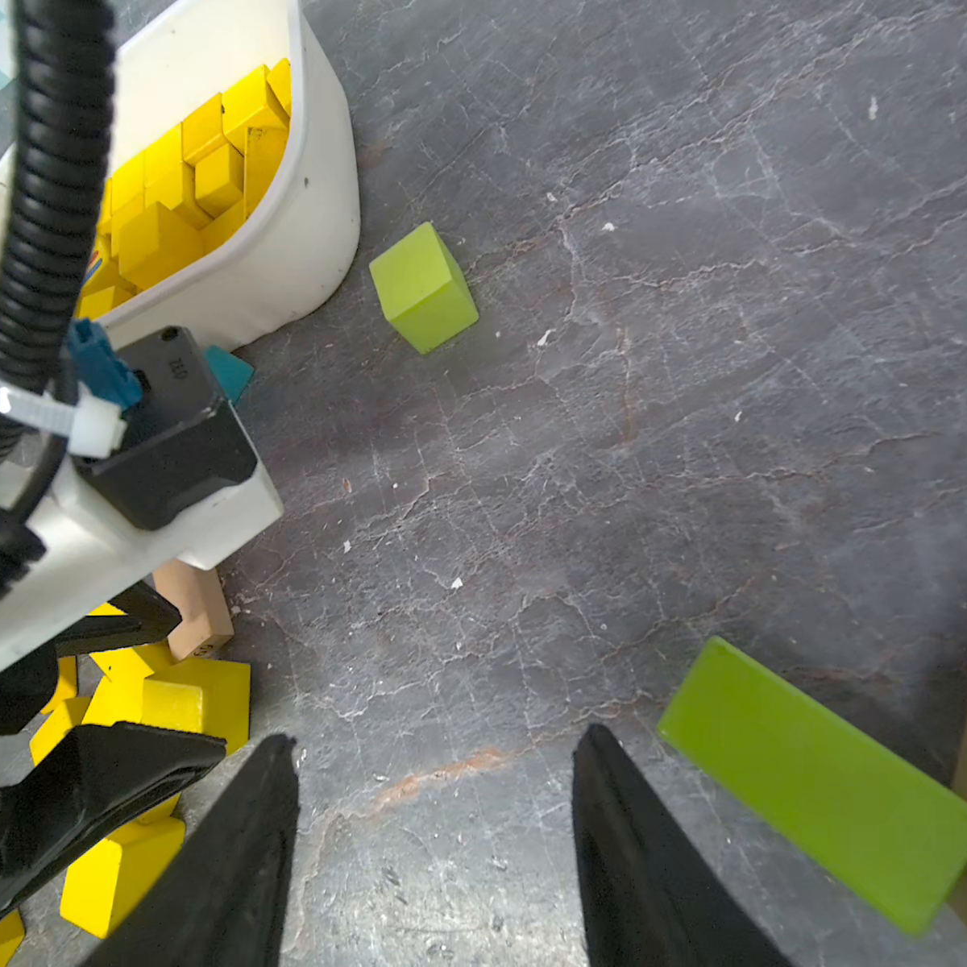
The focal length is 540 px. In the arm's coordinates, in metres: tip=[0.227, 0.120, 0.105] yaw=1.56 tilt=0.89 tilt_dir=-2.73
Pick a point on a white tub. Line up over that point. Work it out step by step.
White tub: pixel (305, 251)
Where the gripper would land: (564, 725)
Gap right in the picture ~ -0.087 m
Gap up in the picture ~ 0.174 m
Picture right, in the arm's axes = (cos(yaw), sin(yaw)) = (cos(1.56), sin(1.56)) = (0.011, 1.000)
Picture up, in the arm's axes = (-sin(yaw), cos(yaw)) = (-1.000, 0.011)
Move = gap right * picture right + gap up * picture up = -0.087 * (0.011, 1.000) + 0.174 * (-1.000, 0.011) = (-0.175, -0.085) m
Target = tip + move = (0.227, 0.120) + (-0.175, -0.085) = (0.052, 0.035) m
Length of the move = sqrt((-0.175)**2 + (-0.085)**2) = 0.195 m
Lined up already (within 0.02 m)? 0.195 >= 0.02, so no
